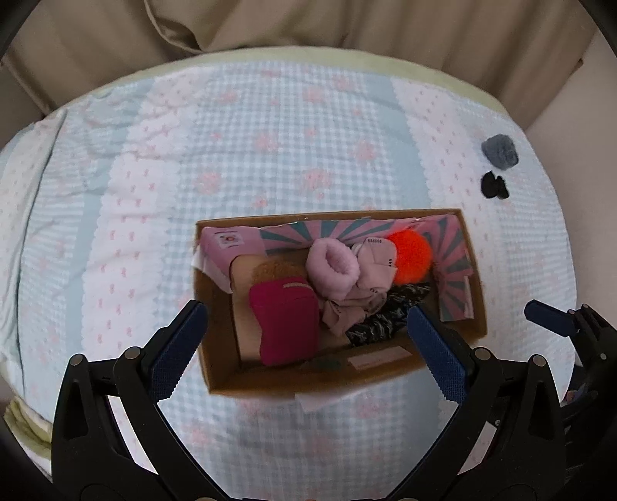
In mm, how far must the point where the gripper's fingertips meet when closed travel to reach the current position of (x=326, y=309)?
149

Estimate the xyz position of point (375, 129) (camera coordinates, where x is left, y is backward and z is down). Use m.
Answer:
(-0.127, -0.407, -0.204)

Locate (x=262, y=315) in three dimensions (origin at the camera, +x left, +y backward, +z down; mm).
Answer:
(44, -214, 75)

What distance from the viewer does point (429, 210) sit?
25.7cm

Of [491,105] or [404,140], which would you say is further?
[491,105]

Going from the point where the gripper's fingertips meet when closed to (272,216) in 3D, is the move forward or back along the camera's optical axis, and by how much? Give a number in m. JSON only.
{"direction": "forward", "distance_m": 0.102}

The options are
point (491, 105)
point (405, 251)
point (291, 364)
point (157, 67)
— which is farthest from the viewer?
point (491, 105)

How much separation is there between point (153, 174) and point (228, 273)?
0.235 metres

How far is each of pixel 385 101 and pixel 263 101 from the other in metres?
0.258

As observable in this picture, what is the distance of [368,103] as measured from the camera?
428mm

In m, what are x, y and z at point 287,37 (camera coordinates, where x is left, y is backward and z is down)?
(0.058, -0.482, -0.548)

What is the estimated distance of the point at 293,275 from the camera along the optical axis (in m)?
0.260

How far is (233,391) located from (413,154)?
0.456 metres

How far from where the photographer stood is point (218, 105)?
397mm

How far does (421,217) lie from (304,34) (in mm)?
604

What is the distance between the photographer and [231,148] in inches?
14.46

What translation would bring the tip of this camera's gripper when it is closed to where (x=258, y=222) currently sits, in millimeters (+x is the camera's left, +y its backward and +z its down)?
(50, -103, -49)

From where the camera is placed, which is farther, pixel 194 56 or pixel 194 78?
pixel 194 56

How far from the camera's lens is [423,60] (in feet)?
1.773

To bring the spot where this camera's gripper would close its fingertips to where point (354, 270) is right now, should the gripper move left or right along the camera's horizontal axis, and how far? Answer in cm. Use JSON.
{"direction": "right", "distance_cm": 5.2}

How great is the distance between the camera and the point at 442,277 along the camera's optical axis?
0.985ft

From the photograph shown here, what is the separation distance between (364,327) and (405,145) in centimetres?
33.4

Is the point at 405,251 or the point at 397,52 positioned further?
the point at 397,52

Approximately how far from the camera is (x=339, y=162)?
374 mm

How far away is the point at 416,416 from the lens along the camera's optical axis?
0.256m

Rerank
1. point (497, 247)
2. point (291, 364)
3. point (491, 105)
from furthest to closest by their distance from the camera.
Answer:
point (491, 105), point (497, 247), point (291, 364)

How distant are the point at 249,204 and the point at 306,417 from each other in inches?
12.41
